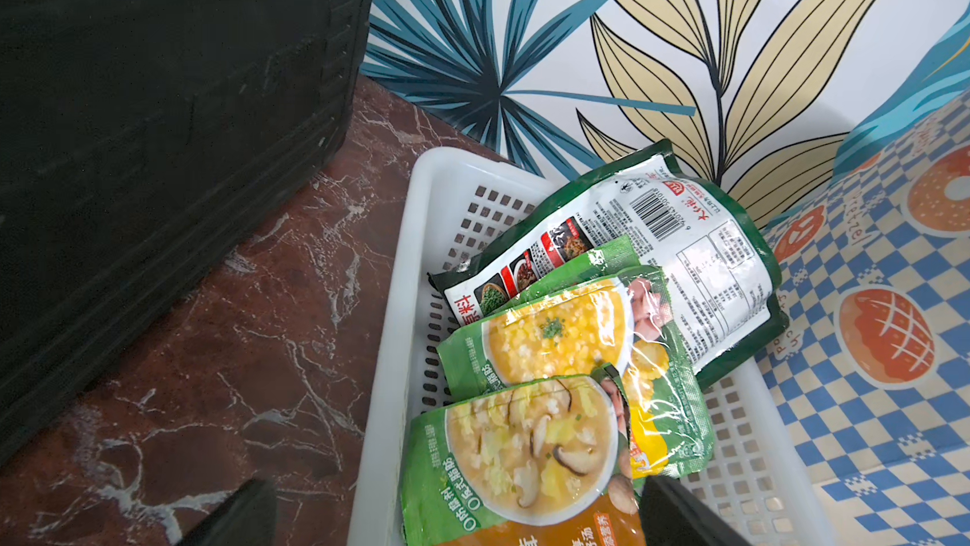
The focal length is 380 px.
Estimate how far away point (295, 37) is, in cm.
21.0
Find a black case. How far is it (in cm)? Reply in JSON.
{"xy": [132, 74], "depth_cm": 13.5}
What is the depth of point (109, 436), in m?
0.199
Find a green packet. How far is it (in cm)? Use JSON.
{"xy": [525, 541], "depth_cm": 20.4}
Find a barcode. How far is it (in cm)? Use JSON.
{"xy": [651, 205], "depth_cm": 27.6}
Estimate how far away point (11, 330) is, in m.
0.140
